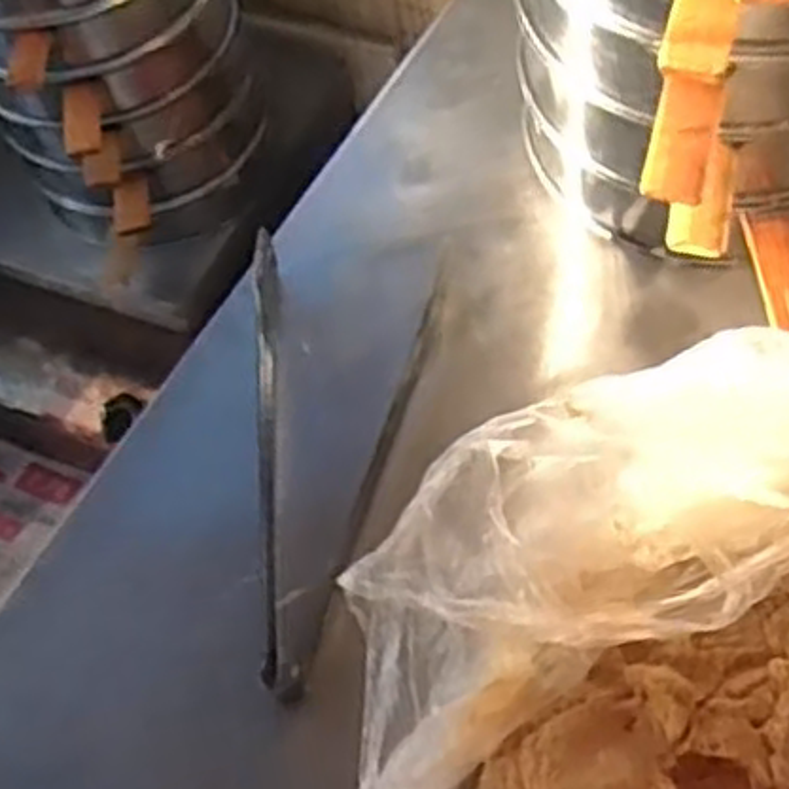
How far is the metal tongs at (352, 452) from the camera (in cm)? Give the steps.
Endpoints: (270, 235), (270, 690)
Actual span ≈ 24.9 cm
Apparent span = 690 − 235 = 455 px
Focal length ≈ 1220 px
Depth = focal length × actual span / apparent span = 1220 × 24.9 / 455 = 66.8 cm
